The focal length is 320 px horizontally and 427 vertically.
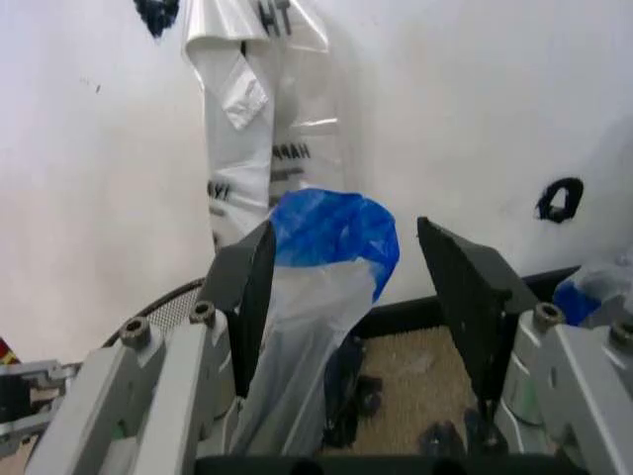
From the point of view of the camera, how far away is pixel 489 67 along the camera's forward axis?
478 mm

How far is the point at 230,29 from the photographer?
426 mm

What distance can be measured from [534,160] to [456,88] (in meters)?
0.173

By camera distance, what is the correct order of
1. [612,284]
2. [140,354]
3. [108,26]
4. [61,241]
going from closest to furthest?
[140,354] → [612,284] → [108,26] → [61,241]

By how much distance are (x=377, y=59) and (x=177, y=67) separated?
31.5 cm

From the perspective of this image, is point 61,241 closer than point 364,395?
No

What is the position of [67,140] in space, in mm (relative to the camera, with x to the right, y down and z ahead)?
(-450, -136, 585)

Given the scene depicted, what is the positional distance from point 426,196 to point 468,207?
79 millimetres

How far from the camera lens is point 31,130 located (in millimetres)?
581

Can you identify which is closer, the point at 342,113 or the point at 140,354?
the point at 140,354

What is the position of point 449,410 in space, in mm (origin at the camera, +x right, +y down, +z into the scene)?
(204, 192, 479)

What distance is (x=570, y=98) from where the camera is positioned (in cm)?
48.6

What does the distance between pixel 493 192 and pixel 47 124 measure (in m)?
0.801

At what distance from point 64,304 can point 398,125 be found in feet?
2.759

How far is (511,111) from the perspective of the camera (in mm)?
503

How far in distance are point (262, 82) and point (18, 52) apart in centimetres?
41.1

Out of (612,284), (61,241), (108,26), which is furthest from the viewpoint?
(61,241)

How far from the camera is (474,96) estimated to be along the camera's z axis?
1.631 ft

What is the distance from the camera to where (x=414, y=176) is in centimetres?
56.8

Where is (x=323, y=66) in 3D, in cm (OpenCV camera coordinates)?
(1.6, -19.4, 48.3)

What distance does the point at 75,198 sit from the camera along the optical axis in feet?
2.103

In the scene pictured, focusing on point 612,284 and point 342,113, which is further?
point 342,113

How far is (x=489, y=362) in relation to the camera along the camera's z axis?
0.094 m
